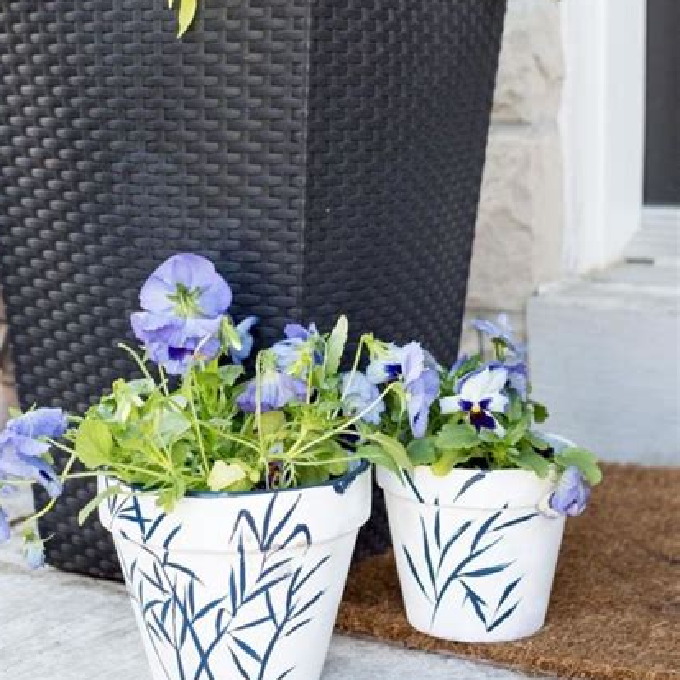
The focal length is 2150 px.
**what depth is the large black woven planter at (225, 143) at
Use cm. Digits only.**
167.3

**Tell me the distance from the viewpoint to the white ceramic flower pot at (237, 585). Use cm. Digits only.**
152.3

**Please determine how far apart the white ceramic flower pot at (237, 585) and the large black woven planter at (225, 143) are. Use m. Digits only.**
0.348

